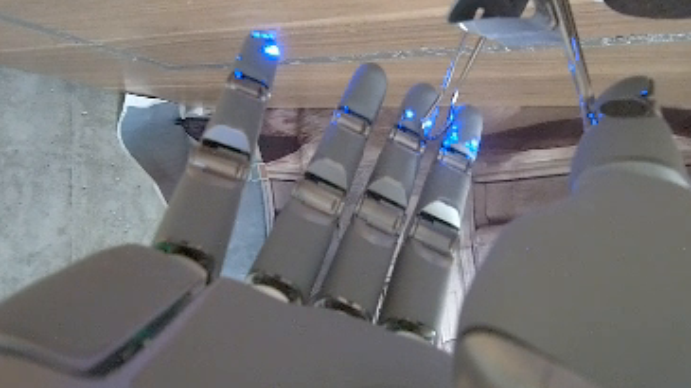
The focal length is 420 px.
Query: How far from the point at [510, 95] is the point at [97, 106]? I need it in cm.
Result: 58.0 cm.
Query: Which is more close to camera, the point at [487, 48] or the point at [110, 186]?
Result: The point at [487, 48].
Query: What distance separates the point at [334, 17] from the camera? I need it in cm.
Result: 28.1 cm.
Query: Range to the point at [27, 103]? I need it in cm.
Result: 57.0 cm.
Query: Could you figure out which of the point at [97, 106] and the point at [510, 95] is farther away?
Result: The point at [97, 106].
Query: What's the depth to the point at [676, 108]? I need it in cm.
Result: 46.7 cm.
